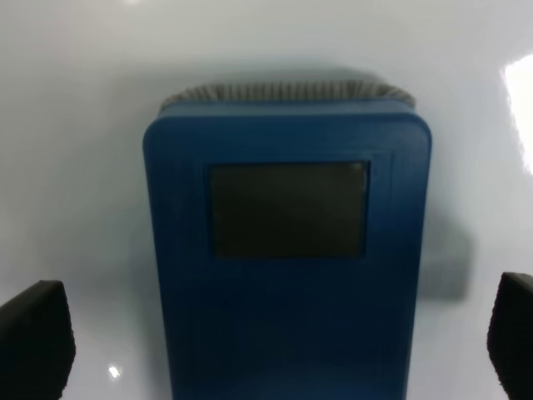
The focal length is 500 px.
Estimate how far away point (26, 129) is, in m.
0.129
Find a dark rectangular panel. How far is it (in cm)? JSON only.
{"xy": [287, 209], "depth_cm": 10.3}
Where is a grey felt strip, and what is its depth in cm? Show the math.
Pixel: (283, 91)
Opposite edges: (171, 95), (406, 91)
Apparent span = sqrt((406 - 171)**2 + (95 - 91)**2) = 235 px
Real span ~ 5.5 cm
Distance = focal length * real span / apparent span = 500 * 5.5 / 235 = 11.7 cm
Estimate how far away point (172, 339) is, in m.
0.115
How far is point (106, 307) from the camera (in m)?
0.144
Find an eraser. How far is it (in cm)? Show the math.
Pixel: (287, 267)
Opposite edges: (154, 237), (421, 237)
Apparent span = 421 - 154 = 267 px
Real span ~ 5.6 cm
Distance = focal length * real span / apparent span = 500 * 5.6 / 267 = 10.5 cm
